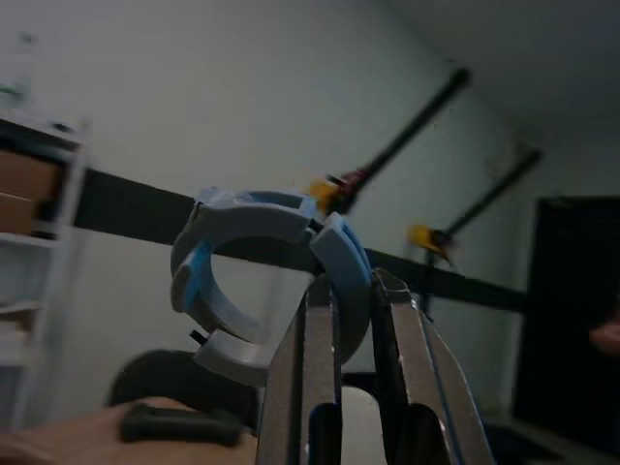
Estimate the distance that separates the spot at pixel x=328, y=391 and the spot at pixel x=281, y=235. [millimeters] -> 51 millimeters
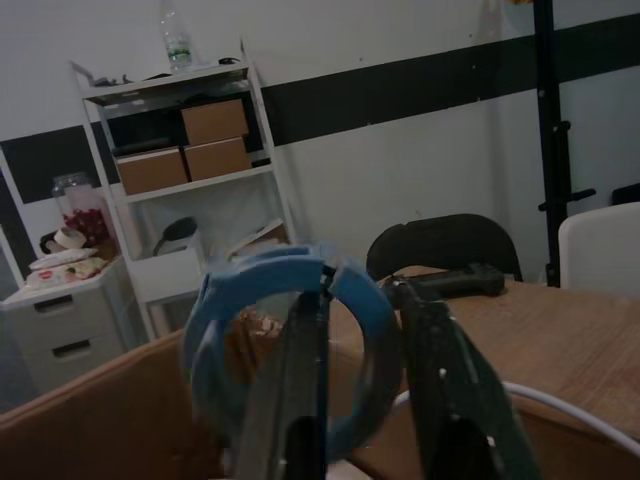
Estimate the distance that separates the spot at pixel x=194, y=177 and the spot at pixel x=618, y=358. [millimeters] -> 1251 millimeters
